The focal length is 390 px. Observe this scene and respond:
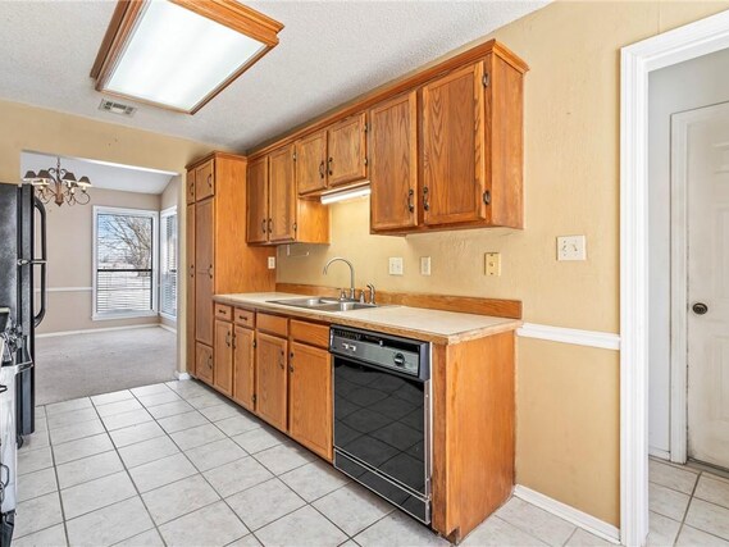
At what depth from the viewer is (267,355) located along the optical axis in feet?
9.02

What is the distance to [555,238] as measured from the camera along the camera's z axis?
196 centimetres

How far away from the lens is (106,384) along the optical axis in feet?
12.4

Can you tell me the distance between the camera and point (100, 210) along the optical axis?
6.65 m

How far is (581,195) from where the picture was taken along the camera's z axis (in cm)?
188

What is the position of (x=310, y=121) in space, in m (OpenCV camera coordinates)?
(-0.48, -1.34, 3.44)

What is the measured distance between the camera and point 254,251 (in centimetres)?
381

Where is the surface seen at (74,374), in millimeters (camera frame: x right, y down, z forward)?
(-3116, 1087, 4104)

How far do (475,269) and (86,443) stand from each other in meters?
2.72

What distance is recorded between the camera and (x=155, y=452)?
2413 millimetres

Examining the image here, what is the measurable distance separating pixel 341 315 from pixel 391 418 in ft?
1.93

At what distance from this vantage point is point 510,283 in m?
2.12

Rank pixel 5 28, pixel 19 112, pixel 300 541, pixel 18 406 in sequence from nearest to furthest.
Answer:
pixel 300 541, pixel 5 28, pixel 18 406, pixel 19 112

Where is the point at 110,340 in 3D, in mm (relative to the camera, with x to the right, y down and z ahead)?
(-3958, 1037, 5974)

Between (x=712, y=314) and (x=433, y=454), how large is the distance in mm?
1915

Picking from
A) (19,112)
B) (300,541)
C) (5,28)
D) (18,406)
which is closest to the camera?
(300,541)

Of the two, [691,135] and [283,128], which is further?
[283,128]

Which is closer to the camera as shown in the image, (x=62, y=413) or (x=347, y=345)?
(x=347, y=345)

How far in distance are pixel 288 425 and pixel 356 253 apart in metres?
1.32

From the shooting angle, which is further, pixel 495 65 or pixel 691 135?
pixel 691 135

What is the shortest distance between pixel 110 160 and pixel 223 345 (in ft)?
6.39

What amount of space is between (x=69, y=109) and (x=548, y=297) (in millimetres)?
3818

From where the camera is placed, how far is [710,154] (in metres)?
2.35
